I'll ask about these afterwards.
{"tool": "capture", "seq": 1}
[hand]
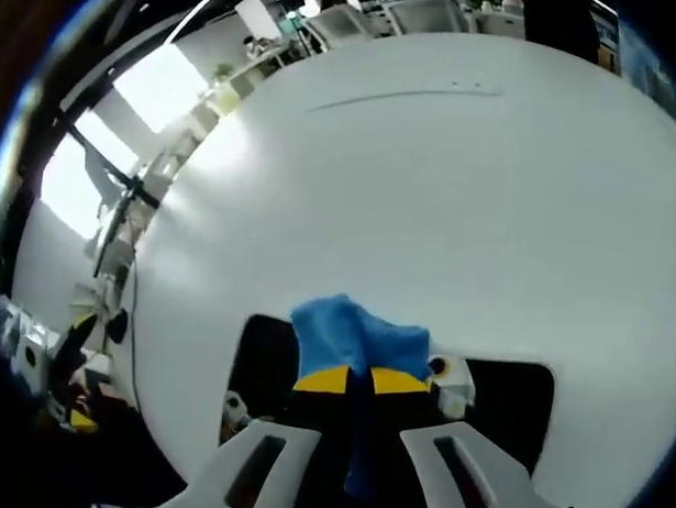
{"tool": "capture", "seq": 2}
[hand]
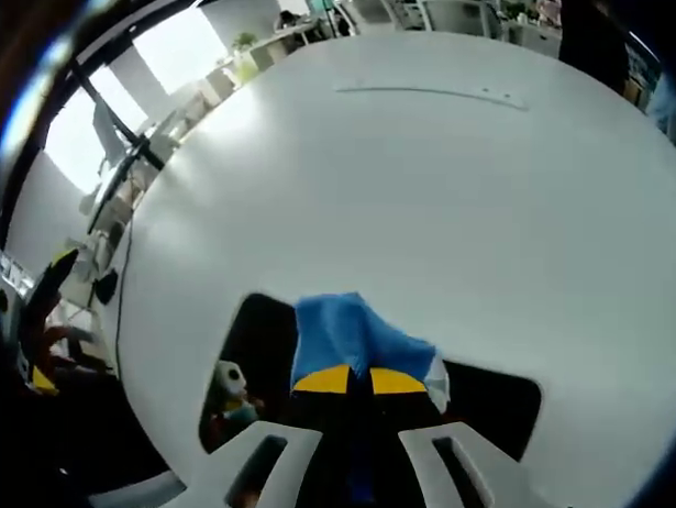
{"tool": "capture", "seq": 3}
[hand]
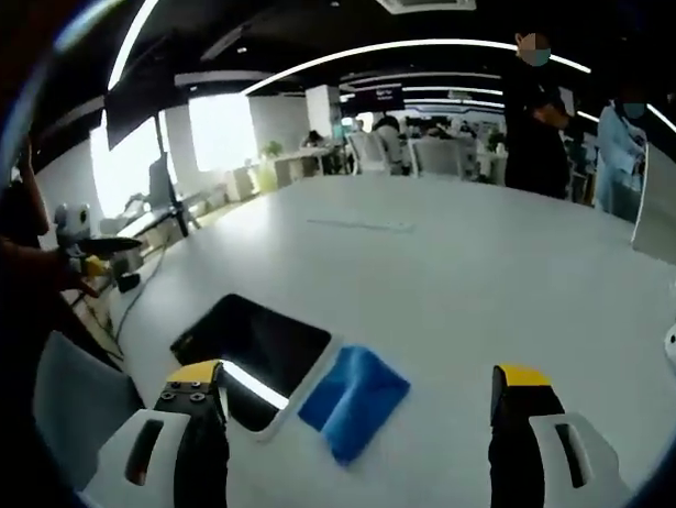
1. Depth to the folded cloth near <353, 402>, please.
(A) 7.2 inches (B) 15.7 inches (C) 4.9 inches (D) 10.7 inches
(A)
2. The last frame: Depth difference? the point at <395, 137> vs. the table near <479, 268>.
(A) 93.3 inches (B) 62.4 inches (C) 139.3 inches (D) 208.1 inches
(B)
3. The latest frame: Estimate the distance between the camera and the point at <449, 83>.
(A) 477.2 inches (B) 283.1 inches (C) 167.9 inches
(C)
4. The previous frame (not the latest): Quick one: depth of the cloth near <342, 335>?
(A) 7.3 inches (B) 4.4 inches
(B)
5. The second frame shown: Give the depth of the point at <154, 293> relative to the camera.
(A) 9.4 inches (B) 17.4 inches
(A)
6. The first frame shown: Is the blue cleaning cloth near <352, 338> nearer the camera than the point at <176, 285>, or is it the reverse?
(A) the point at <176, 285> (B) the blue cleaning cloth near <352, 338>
(B)
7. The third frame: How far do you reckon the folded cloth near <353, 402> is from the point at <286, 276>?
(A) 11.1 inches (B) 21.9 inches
(A)
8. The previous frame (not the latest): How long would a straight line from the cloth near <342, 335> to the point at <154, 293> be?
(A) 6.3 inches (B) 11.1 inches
(B)
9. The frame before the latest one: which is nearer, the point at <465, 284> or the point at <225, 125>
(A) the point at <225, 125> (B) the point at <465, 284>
(B)
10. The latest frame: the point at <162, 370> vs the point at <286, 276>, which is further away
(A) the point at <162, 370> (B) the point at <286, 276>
(B)
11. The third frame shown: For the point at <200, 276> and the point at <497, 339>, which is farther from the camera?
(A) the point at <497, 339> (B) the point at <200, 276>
(B)
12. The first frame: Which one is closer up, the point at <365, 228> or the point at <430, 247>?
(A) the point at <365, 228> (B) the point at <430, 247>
(B)
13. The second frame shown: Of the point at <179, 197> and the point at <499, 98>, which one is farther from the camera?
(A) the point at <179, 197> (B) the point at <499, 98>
(A)
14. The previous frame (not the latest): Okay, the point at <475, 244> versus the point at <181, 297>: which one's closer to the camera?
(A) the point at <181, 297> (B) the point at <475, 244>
(B)
